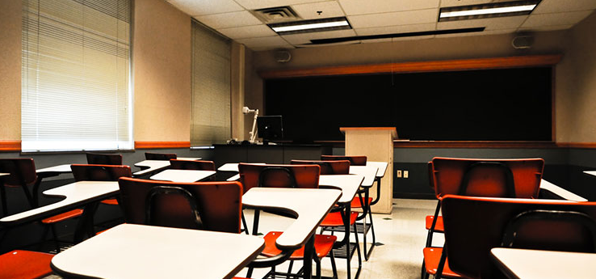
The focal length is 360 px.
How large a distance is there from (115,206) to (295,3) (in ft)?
11.1

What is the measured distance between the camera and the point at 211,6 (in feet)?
16.1

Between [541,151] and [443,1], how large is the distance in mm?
3076

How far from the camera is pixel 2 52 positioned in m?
2.97

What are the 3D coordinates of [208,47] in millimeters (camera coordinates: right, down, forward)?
(-1468, -1514, 5876)

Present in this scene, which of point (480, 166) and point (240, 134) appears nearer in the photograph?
point (480, 166)

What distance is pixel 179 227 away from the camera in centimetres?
115

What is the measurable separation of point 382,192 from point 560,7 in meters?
3.49

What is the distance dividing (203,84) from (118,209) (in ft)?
7.82

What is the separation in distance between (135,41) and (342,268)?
11.6 feet

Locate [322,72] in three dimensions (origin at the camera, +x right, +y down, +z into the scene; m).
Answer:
(0.46, -1.26, 6.72)

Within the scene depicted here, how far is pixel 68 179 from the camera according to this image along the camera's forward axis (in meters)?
3.56

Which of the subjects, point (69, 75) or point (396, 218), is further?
point (396, 218)

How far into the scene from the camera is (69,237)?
354 cm

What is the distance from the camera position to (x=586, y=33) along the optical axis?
204 inches

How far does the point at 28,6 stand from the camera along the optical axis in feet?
10.5

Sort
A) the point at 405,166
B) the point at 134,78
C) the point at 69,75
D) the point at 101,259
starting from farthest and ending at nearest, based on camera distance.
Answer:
the point at 405,166, the point at 134,78, the point at 69,75, the point at 101,259

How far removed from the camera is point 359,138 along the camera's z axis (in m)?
4.73

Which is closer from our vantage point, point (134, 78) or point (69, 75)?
point (69, 75)

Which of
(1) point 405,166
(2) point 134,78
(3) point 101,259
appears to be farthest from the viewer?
(1) point 405,166

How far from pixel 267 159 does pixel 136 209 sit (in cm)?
414

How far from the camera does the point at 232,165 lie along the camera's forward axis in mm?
2888

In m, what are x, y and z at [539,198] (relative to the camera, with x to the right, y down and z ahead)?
(1.44, 0.35, 2.13)
